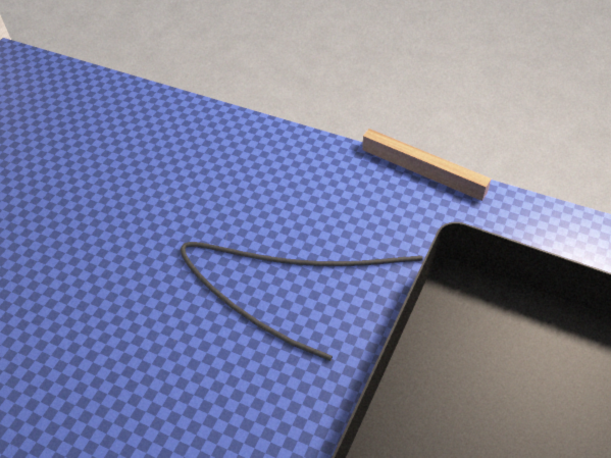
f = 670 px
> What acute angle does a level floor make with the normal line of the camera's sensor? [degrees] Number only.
52
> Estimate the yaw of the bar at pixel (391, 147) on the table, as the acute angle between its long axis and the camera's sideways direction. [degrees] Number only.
33
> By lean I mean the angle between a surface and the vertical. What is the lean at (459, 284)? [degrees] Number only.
90
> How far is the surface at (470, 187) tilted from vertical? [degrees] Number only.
1
